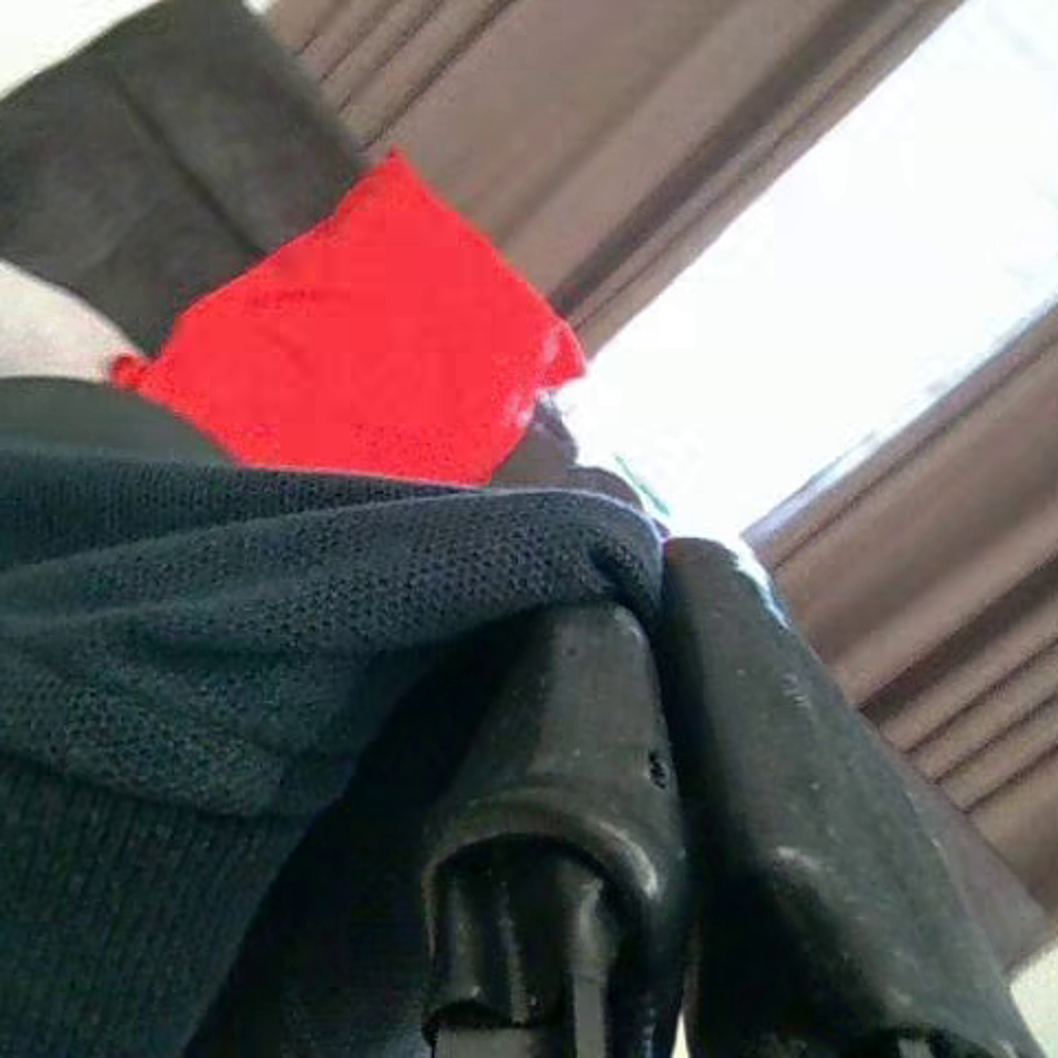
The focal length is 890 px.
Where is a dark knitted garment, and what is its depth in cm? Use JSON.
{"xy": [87, 682], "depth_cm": 7.7}
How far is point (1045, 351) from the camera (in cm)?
126.2
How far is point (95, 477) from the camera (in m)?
0.10
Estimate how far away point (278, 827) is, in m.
0.08
